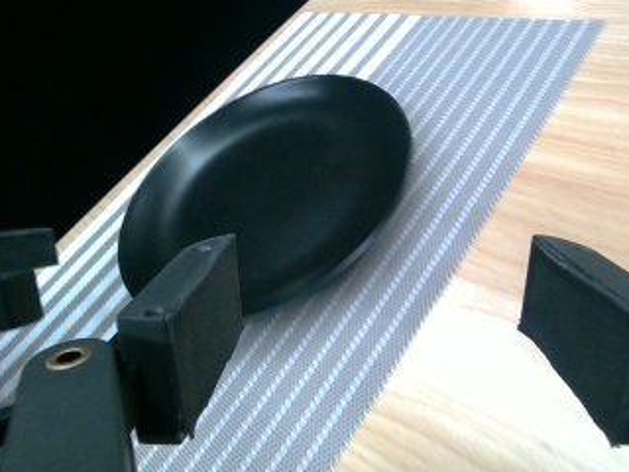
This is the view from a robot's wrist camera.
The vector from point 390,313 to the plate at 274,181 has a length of 14 cm.
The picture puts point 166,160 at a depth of 35 cm.
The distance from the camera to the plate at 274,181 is 31 cm.
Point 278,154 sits 32 cm from the camera.
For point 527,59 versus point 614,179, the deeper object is point 527,59.
